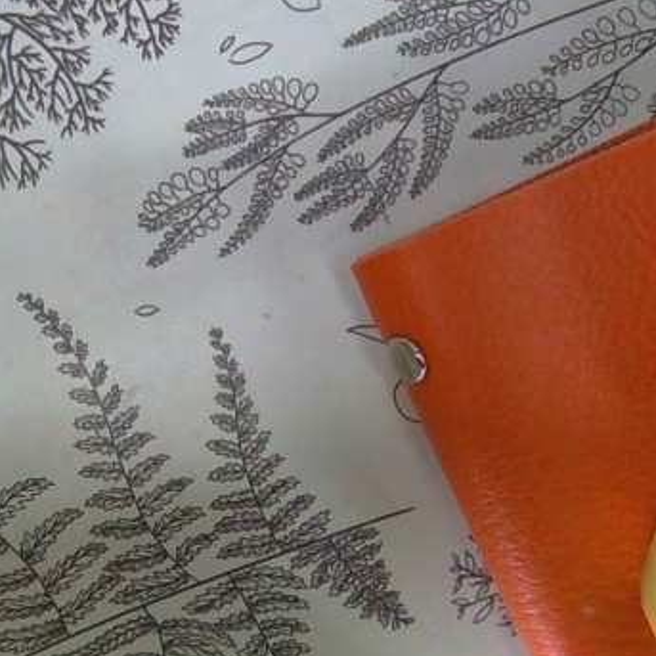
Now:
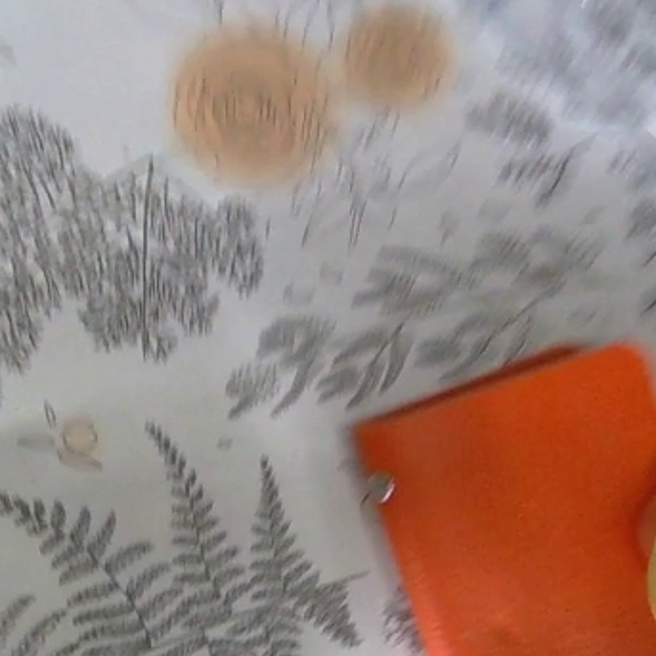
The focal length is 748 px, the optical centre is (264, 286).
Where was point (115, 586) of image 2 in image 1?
[3, 544]
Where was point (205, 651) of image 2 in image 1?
[153, 638]
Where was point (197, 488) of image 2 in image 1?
[111, 387]
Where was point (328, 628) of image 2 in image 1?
[353, 599]
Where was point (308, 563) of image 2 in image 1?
[309, 496]
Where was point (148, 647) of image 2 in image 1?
[64, 633]
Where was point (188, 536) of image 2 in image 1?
[105, 463]
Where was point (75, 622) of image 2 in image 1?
out of view
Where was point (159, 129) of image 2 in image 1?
out of view
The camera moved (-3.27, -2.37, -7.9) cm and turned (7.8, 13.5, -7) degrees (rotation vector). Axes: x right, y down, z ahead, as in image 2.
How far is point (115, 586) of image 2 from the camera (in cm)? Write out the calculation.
In image 1: (3, 544)
Lens distortion: small
Corrected for the turn = (3, 544) rotated by (-7.8, -13.5, 7) degrees = (-286, 655)
Shift in x = -286 - 115 = -401 px
Pixels from centre = -286 - 264 = -550 px
Depth = (focal length * move right - pixels from centre * move ahead) / shift = (748 * (-3.27) - (-550) * (-7.9)) / (-401) = (-2445.96 - 4345) / (-401) = -6790.96 / (-401) = 16.9 cm
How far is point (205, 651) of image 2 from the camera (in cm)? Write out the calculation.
In image 1: (153, 638)
Lens distortion: small
Corrected for the turn = (153, 638) rotated by (-7.8, -13.5, 7) degrees = (-112, 775)
Shift in x = -112 - 205 = -317 px
Pixels from centre = -112 - 264 = -376 px
Depth = (focal length * move right - pixels from centre * move ahead) / shift = (748 * (-3.27) - (-376) * (-7.9)) / (-317) = (-2445.96 - 2970.4) / (-317) = -5416.36 / (-317) = 17.1 cm
